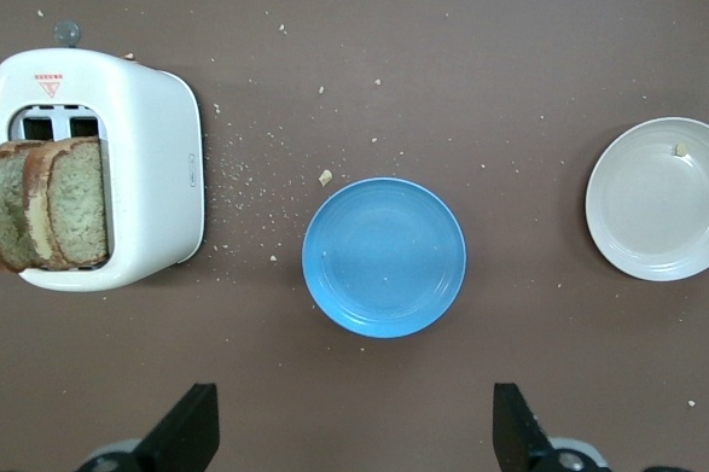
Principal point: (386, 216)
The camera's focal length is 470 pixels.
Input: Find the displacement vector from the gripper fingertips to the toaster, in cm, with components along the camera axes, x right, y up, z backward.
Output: [-28.0, 17.1, -24.4]
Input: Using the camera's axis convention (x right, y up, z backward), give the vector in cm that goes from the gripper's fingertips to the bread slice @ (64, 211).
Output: [-25.1, 6.6, -21.2]
